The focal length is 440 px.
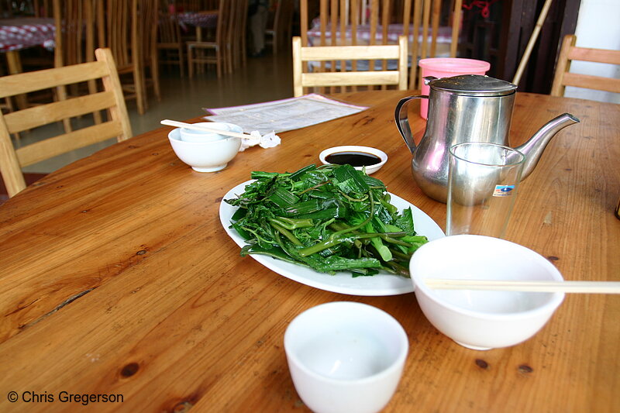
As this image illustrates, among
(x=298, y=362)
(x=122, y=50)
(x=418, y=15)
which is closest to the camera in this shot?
(x=298, y=362)

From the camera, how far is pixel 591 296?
59cm

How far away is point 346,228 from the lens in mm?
625

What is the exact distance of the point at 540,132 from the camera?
29.7 inches

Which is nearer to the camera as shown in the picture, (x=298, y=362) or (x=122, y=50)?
(x=298, y=362)

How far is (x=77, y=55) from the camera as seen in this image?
3762 mm

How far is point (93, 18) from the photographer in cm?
359

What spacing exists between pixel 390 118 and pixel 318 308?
102cm

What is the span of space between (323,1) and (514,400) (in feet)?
7.66

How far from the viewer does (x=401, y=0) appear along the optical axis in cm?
464

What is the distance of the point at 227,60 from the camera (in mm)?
6715

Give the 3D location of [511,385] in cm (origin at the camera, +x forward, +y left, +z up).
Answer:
(46, -21, -19)

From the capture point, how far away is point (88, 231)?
764 millimetres

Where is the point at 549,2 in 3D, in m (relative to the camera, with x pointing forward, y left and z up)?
(2.64, -1.44, 1.23)

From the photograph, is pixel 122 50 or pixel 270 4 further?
pixel 270 4

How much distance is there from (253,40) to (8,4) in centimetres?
399

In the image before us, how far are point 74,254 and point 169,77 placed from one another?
615 cm

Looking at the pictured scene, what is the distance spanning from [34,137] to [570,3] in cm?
404

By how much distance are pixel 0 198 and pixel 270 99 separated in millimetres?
3049

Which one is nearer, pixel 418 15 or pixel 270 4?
pixel 418 15

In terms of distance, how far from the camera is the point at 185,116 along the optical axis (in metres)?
4.29

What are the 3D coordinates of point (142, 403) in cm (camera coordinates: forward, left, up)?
(44, 17, -20)

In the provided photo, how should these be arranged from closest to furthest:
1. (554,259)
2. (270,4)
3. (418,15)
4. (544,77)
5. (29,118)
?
(554,259), (29,118), (418,15), (544,77), (270,4)
